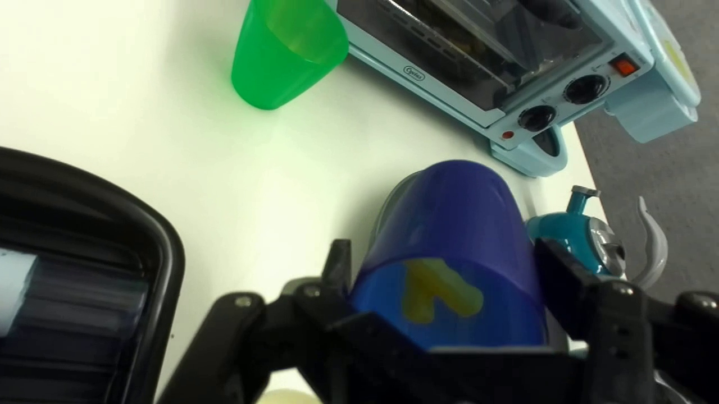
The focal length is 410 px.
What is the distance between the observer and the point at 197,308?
9.90 inches

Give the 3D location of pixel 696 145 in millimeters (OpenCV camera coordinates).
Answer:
(815, -140, 1002)

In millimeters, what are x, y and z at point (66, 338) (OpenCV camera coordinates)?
(-141, 65, 198)

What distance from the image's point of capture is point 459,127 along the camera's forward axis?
1.775 feet

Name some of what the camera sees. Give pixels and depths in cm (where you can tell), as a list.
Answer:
- white table [253,184]: 31.0 cm
- black tray [160,246]: 23.7 cm
- blue cup [460,222]: 14.6 cm
- toaster oven [494,62]

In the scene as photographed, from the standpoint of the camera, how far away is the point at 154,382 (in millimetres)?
208

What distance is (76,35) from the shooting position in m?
0.27

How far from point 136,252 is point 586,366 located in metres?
0.24

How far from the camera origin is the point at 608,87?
0.45 m

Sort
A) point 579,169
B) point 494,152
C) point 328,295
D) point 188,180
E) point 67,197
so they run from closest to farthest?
point 328,295, point 67,197, point 188,180, point 494,152, point 579,169

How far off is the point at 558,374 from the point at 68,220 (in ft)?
0.80

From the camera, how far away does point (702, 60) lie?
3.280ft

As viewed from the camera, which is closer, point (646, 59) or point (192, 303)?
point (192, 303)

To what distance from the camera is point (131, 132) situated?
0.27m

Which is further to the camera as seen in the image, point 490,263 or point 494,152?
point 494,152

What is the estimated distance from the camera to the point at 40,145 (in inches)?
9.14

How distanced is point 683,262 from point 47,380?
1.22m

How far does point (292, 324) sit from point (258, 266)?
18.2 cm
